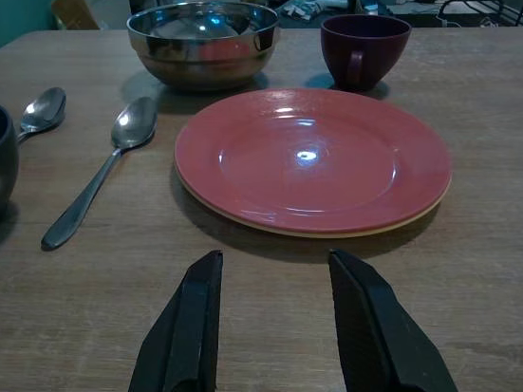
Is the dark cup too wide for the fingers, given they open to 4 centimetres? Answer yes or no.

yes

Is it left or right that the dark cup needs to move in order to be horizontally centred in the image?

left

